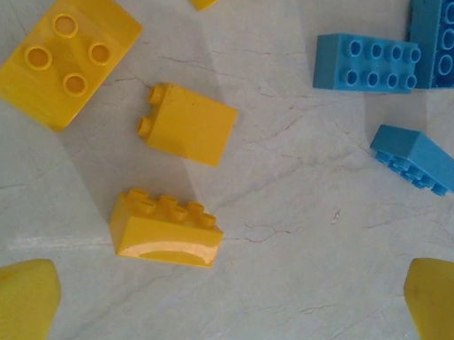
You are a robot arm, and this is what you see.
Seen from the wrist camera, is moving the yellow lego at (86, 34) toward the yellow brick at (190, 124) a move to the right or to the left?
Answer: Right.
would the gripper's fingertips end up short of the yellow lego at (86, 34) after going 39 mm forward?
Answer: Yep.
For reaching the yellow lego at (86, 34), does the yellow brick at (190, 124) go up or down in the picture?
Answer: Up.
